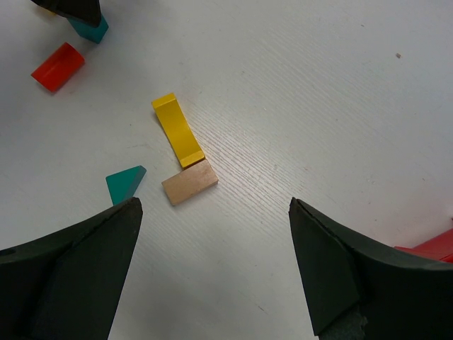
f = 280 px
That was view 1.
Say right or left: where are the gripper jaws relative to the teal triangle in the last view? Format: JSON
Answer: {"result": "right"}
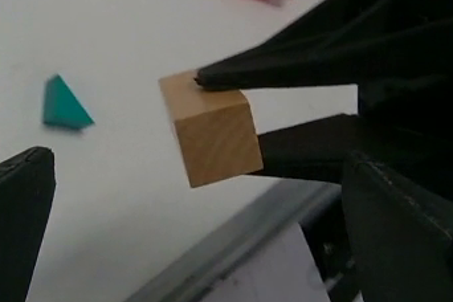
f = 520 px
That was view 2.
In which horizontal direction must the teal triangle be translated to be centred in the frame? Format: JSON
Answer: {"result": "right"}
